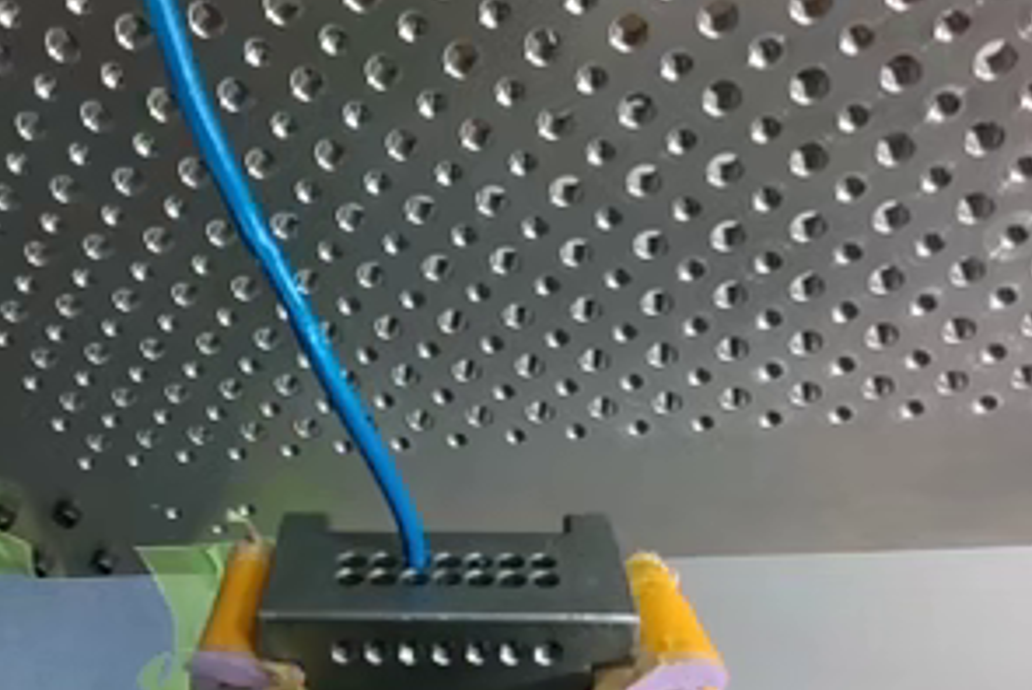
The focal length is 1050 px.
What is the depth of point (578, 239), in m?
0.29
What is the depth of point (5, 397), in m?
0.37
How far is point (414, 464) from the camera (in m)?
0.36
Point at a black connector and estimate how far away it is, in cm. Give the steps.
Pixel: (442, 593)
Opposite edges: (260, 602), (635, 607)
Size in the image = sqrt((635 - 260)^2 + (607 - 602)^2) = 375 px
Actual size ≈ 4.1 cm
Depth = focal length * actual size / size in the image = 1050 * 4.1 / 375 = 11.5 cm
